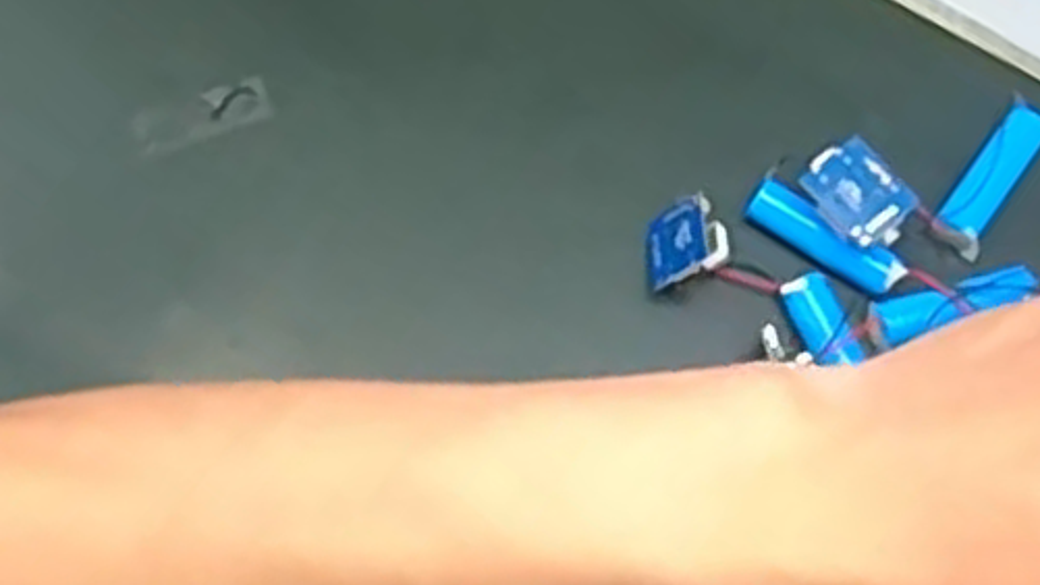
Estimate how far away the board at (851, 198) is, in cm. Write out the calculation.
Opposite edges: (814, 155), (897, 241)
Real span ≈ 3.6 cm
Span in the image = √((897 - 814)² + (241 - 155)²) = 120 px
Focal length ≈ 1340 px
Distance from the camera = focal length · real span / span in the image = 1340 · 3.6 / 120 = 40.2 cm
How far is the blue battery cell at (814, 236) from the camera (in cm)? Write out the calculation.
Opposite edges: (751, 193), (895, 286)
Real span ≈ 5.3 cm
Span in the image = √((895 - 751)² + (286 - 193)²) = 171 px
Distance from the camera = focal length · real span / span in the image = 1340 · 5.3 / 171 = 41.5 cm
